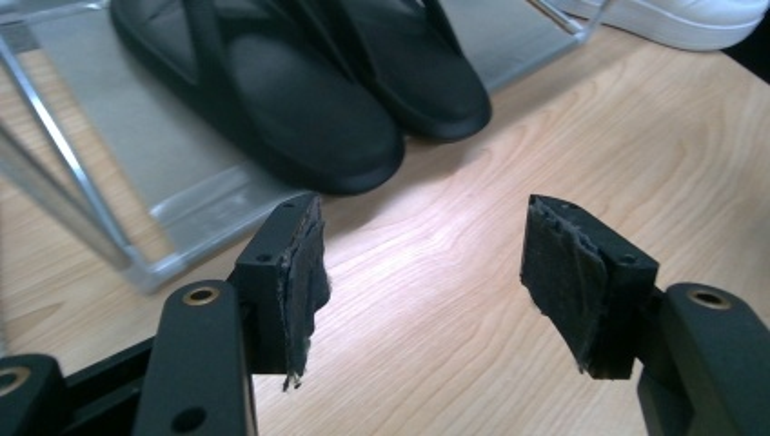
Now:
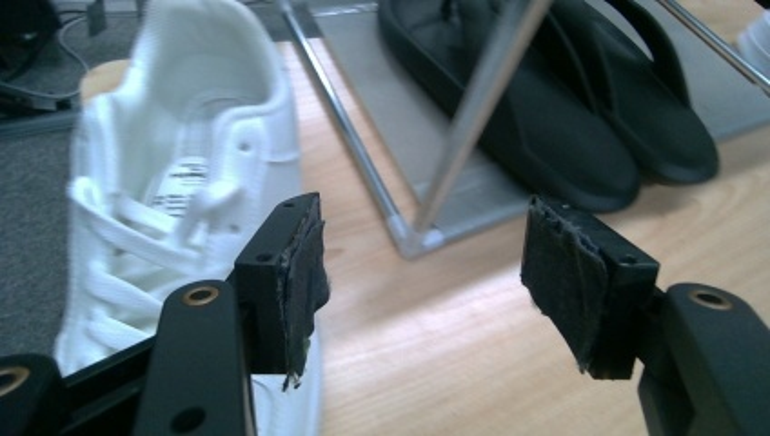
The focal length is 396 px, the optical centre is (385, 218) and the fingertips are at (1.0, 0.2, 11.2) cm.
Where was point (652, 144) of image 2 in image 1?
[421, 103]
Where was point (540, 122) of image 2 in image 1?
[287, 105]
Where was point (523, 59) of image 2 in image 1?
[275, 35]
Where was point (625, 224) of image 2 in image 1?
[408, 191]
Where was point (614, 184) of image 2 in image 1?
[375, 157]
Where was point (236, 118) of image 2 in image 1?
out of view
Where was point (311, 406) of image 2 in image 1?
out of view
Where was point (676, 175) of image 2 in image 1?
[450, 131]
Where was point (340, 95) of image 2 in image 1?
[63, 117]
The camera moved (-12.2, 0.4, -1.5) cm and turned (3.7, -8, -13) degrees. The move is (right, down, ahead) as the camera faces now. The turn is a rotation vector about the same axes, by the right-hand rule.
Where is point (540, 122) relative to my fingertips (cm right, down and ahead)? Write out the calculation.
Match in image 1: (287, 105)
Lens distortion: small
With the camera's turn undone = (287, 105) rotated by (-3.7, 8, 13) degrees = (369, 122)
Parallax in x = 369 - 540 = -171 px
Pixels from centre = 369 - 385 = -16 px
Depth = (focal length · move right - pixels from centre · move ahead) / parallax = (396 · (-12.2) - (-16) · (-1.5)) / (-171) = (-4831.2 - 24) / (-171) = -4855.2 / (-171) = 28.4 cm
Right of the camera = (x - centre x) · depth / focal length = (540 - 385) · 28.4 / 396 = 11.1 cm
Down from the camera = (y - centre y) · depth / focal length = (122 - 218) · 28.4 / 396 = -6.9 cm
From the fingertips = (right, down, depth) - fingertips = (11.1, -6.9, 28.4) - (1.0, 0.2, 11.2) = (10.1, -7.1, 17.2) cm
Between the fingers? no
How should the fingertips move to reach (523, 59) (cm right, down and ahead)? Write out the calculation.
Match in image 1: (275, 35)
Lens distortion: small
With the camera's turn undone = (275, 35) rotated by (-3.7, 8, 13) degrees = (373, 56)
Parallax in x = 373 - 523 = -150 px
Pixels from centre = 373 - 385 = -12 px
Depth = (focal length · move right - pixels from centre · move ahead) / parallax = (396 · (-12.2) - (-12) · (-1.5)) / (-150) = (-4831.2 - 18) / (-150) = -4849.2 / (-150) = 32.3 cm
Right of the camera ≈ 11.4 cm
Down from the camera ≈ -13.1 cm
From the fingertips = (right, down, depth) - fingertips = (11.4, -13.1, 32.3) - (1.0, 0.2, 11.2) = (10.4, -13.3, 21.1) cm
Between the fingers? no
